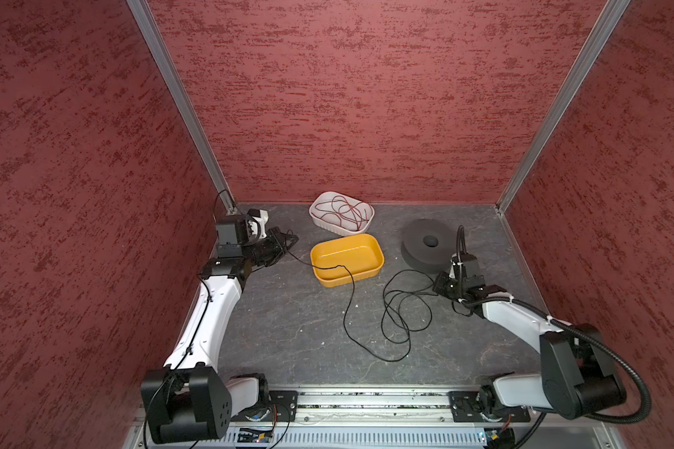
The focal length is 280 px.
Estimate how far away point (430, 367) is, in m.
0.829
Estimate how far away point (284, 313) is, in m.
0.930
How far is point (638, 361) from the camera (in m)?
0.677
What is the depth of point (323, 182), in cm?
118.6
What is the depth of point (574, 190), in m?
0.871
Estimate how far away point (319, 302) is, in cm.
95.8
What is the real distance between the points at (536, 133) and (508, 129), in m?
0.102
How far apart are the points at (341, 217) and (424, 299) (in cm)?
46.7
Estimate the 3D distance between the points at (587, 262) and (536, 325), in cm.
47.8
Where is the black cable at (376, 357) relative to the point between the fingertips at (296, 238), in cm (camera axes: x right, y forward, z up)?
22.6, 3.6, -35.2
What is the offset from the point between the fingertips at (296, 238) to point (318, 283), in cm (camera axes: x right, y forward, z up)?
3.9, 18.7, -16.3
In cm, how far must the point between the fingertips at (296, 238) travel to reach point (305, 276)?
26.2
